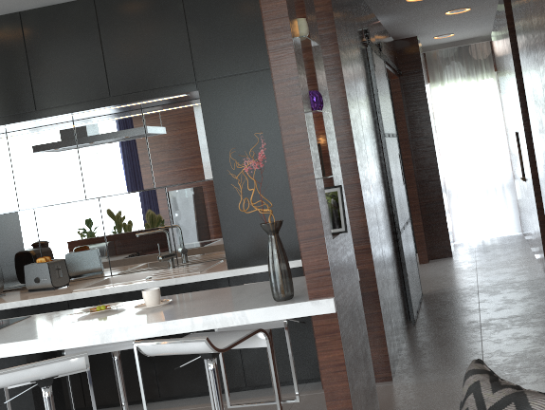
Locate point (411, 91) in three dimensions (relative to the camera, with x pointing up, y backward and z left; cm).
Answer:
(129, -941, -159)

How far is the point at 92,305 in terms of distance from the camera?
17.7 ft

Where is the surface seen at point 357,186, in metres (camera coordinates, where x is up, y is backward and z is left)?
(0.11, -4.82, -0.49)

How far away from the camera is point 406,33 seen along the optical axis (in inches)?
355

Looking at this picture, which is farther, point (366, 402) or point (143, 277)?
point (143, 277)

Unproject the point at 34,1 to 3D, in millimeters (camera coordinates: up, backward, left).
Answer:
(1230, -5162, 1430)

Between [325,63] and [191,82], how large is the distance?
0.87m

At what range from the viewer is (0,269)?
5988 millimetres

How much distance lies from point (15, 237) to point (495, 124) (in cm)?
642

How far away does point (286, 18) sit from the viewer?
135 inches

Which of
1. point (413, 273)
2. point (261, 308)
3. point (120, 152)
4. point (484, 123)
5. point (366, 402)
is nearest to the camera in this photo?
point (261, 308)

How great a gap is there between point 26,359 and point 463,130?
7580 mm

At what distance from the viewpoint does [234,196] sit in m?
5.14

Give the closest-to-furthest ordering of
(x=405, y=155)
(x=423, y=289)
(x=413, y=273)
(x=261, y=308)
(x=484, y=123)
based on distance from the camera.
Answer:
(x=261, y=308), (x=413, y=273), (x=423, y=289), (x=405, y=155), (x=484, y=123)

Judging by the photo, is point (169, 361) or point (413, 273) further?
point (413, 273)

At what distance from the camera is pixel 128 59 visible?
5.22 metres

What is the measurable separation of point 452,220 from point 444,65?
6.55ft

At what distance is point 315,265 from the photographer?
350 centimetres

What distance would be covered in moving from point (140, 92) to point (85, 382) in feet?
6.09

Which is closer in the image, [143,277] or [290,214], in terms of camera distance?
[290,214]

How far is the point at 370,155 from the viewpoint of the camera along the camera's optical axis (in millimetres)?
5469

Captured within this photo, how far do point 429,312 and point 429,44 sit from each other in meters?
4.73

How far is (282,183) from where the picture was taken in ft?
16.6
